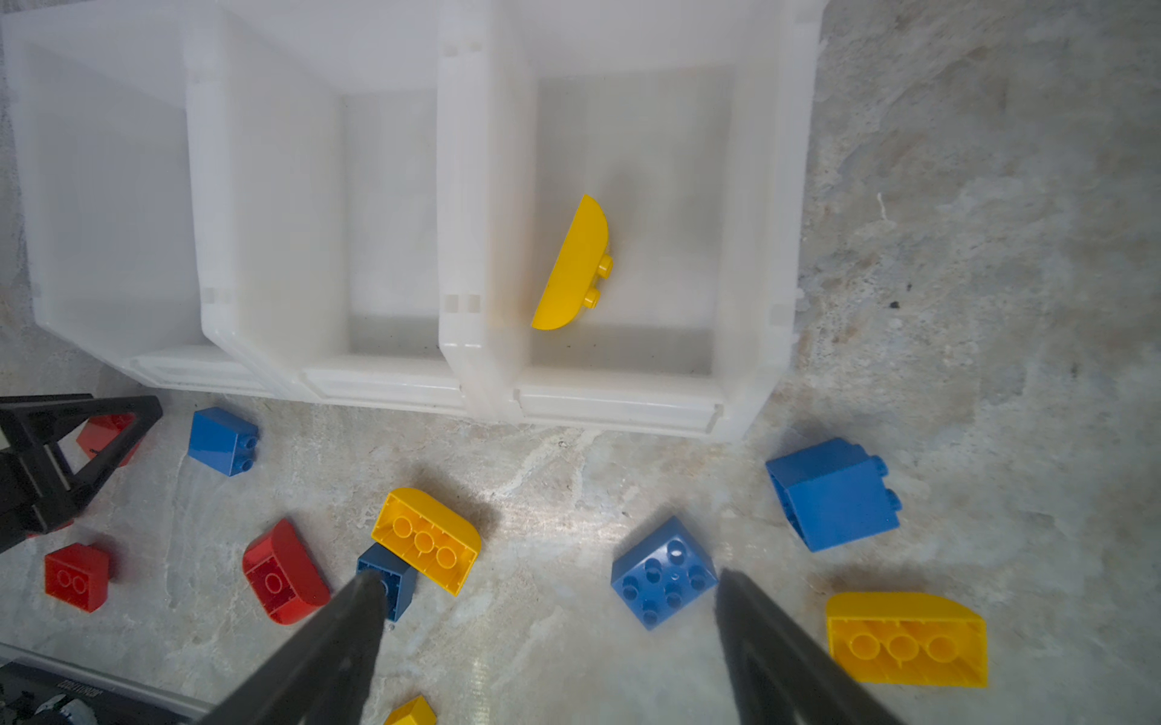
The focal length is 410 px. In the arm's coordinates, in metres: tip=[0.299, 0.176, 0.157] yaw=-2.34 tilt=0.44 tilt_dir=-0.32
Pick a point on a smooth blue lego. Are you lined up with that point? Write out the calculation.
Smooth blue lego: at (840, 507)
Spot straight below the gripper: (613, 438)
Error right in the picture ≈ 0.107 m
Error up in the picture ≈ -0.017 m
Picture right, in the arm's axes = (cos(yaw), sin(yaw)) = (cos(-2.34), sin(-2.34)) = (-0.696, -0.718)
Picture up, in the arm's axes = (-sin(yaw), cos(yaw)) = (0.718, -0.696)
Move = error right * picture right + error up * picture up = 0.107 * (-0.696, -0.718) + (-0.017) * (0.718, -0.696) = (-0.087, -0.065) m
Goal = tip + move = (0.299, 0.176) + (-0.087, -0.065) = (0.212, 0.111) m
Length of the move = sqrt((-0.087)^2 + (-0.065)^2) = 0.109 m
Lined up (within 0.02 m)? 0.109 >= 0.02, so no
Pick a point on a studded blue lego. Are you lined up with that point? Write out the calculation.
Studded blue lego: at (224, 439)
Spot straight below the gripper: (613, 438)
Error right in the picture ≈ -0.260 m
Error up in the picture ≈ -0.011 m
Picture right, in the arm's axes = (cos(yaw), sin(yaw)) = (cos(-2.34), sin(-2.34)) = (-0.696, -0.718)
Picture up, in the arm's axes = (-sin(yaw), cos(yaw)) = (0.718, -0.696)
Move = error right * picture right + error up * picture up = -0.260 * (-0.696, -0.718) + (-0.011) * (0.718, -0.696) = (0.173, 0.194) m
Goal = tip + move = (0.299, 0.176) + (0.173, 0.194) = (0.472, 0.370) m
Length of the move = sqrt(0.173^2 + 0.194^2) = 0.260 m
Lined up (within 0.02 m)? 0.260 >= 0.02, so no
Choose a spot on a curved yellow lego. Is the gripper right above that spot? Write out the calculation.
Curved yellow lego: at (582, 260)
Spot straight below the gripper: (613, 438)
Error right in the picture ≈ -0.012 m
Error up in the picture ≈ 0.089 m
Picture right, in the arm's axes = (cos(yaw), sin(yaw)) = (cos(-2.34), sin(-2.34)) = (-0.696, -0.718)
Picture up, in the arm's axes = (-sin(yaw), cos(yaw)) = (0.718, -0.696)
Move = error right * picture right + error up * picture up = -0.012 * (-0.696, -0.718) + 0.089 * (0.718, -0.696) = (0.072, -0.053) m
Goal = tip + move = (0.299, 0.176) + (0.072, -0.053) = (0.371, 0.123) m
Length of the move = sqrt(0.072^2 + (-0.053)^2) = 0.089 m
Lined up (within 0.02 m)? 0.089 >= 0.02, so no
